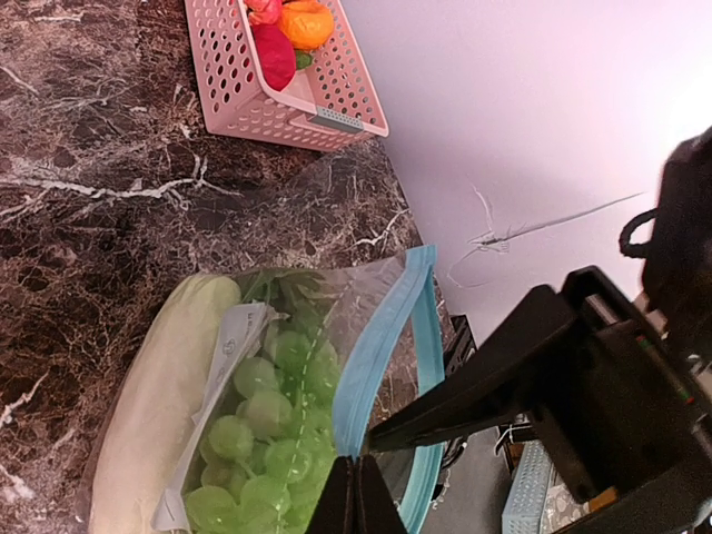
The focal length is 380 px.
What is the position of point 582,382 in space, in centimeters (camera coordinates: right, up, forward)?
(8.6, -4.2, 11.7)

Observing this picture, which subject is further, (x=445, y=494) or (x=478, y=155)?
(x=478, y=155)

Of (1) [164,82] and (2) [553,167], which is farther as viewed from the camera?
(2) [553,167]

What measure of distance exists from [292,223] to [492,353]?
29.0 cm

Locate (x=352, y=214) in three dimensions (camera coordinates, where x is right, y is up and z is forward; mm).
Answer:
(7, 67, 472)

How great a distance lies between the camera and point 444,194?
0.668 metres

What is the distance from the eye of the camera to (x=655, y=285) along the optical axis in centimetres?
7.4

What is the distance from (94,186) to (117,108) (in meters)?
0.071

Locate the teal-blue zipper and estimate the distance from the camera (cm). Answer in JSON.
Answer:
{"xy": [376, 350], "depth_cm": 11.2}

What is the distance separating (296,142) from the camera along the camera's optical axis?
15.34 inches

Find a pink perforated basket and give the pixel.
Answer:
(292, 91)

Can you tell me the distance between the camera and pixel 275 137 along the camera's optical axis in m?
0.360

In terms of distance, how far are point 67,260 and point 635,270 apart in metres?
0.754

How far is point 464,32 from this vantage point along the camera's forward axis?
556 millimetres

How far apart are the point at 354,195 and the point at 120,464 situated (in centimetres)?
40.5

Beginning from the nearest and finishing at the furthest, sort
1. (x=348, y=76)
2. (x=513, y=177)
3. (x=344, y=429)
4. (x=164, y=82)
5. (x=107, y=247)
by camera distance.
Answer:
1. (x=344, y=429)
2. (x=107, y=247)
3. (x=164, y=82)
4. (x=348, y=76)
5. (x=513, y=177)

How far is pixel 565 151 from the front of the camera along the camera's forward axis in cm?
54.1

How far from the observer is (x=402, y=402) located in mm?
452

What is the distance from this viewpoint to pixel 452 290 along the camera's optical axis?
0.717 metres

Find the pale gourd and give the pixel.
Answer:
(156, 373)
